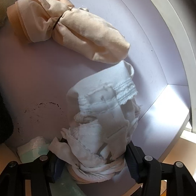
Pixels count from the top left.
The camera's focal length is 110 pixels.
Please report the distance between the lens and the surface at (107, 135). It's roughly 3.0 inches from the lens.
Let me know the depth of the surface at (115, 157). It's about 3.2 inches away.
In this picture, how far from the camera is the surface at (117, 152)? 3.2 inches or so.
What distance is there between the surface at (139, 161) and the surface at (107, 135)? I get 1.3 inches.
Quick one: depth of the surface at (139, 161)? I'd say 2.8 inches.
